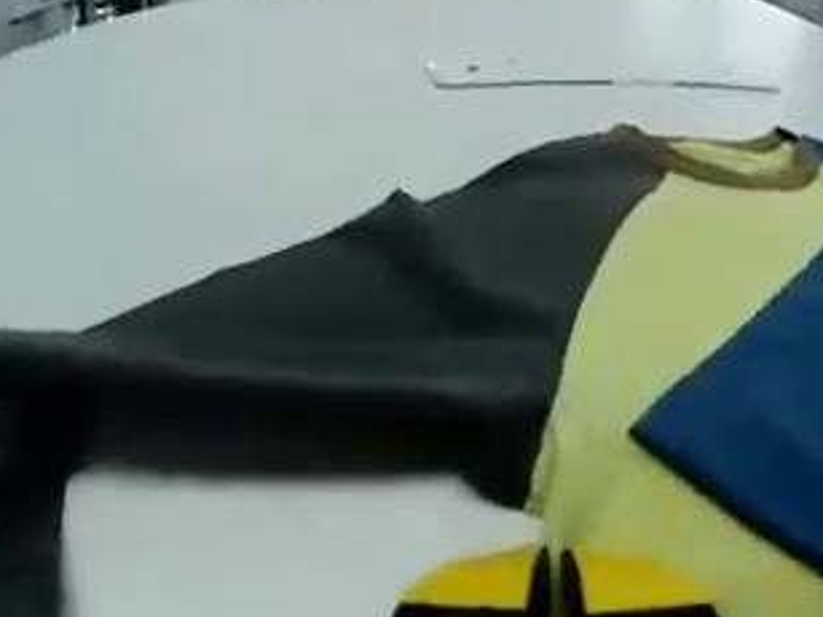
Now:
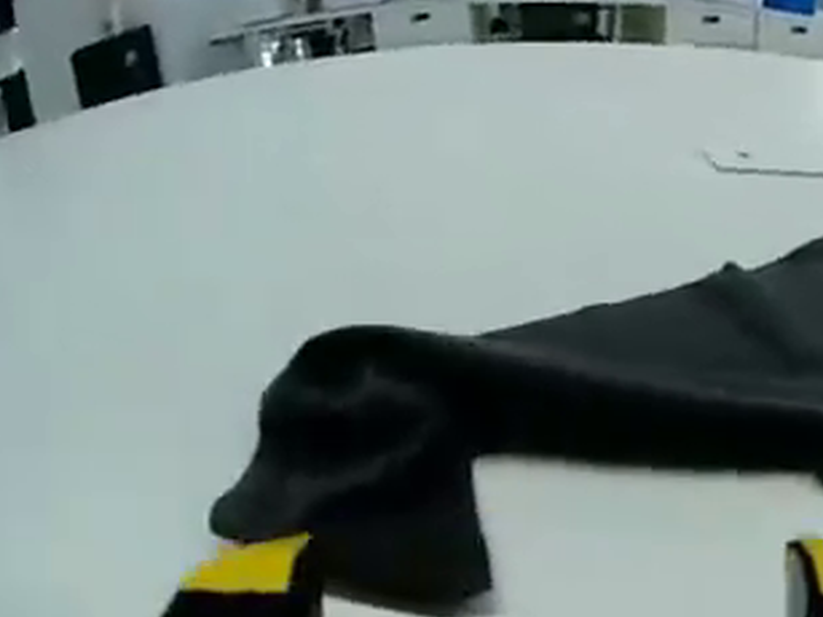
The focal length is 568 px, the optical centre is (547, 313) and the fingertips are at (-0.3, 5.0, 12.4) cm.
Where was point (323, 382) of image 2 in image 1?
out of view
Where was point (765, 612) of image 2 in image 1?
out of view
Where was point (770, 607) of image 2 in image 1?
out of view
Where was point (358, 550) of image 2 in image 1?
out of view
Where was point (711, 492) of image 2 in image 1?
[332, 504]
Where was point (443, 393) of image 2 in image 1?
[23, 407]
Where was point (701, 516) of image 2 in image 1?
[316, 535]
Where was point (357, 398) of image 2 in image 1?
out of view
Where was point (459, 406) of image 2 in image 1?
[36, 422]
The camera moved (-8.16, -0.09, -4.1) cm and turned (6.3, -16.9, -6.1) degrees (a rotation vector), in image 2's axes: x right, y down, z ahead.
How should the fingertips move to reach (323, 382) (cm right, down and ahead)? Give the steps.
In image 1: out of view, so can't triangulate
Estimated depth: about 18.2 cm
Right of the camera: about -7.7 cm
Down from the camera: about 2.3 cm
Offset = (right, down, depth) - fingertips = (-7.7, 2.3, 18.2) - (-0.3, 5.0, 12.4) = (-7.4, -2.7, 5.8) cm
Between the fingers? no
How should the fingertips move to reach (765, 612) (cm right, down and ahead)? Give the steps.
In image 1: out of view, so can't triangulate
Estimated depth: about 14.0 cm
Right of the camera: about 6.4 cm
Down from the camera: about 8.7 cm
Offset = (right, down, depth) - fingertips = (6.4, 8.7, 14.0) - (-0.3, 5.0, 12.4) = (6.7, 3.7, 1.6) cm
Between the fingers? no
